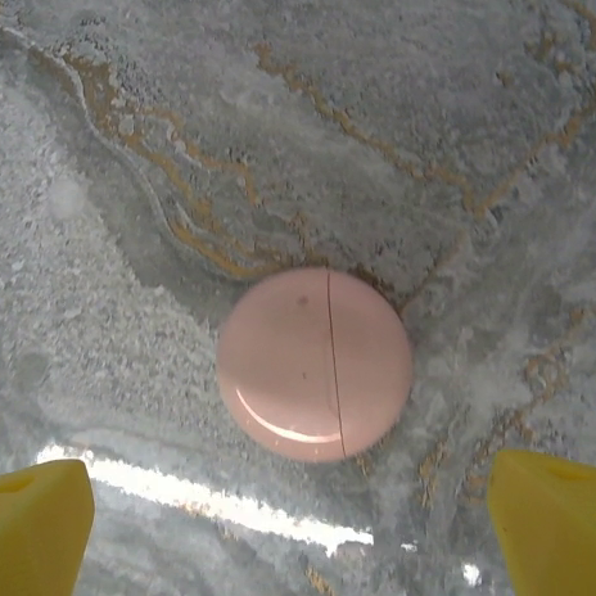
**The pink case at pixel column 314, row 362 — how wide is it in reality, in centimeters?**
Approx. 4.9 cm.

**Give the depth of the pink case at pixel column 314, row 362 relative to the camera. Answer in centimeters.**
Approx. 11.9 cm.

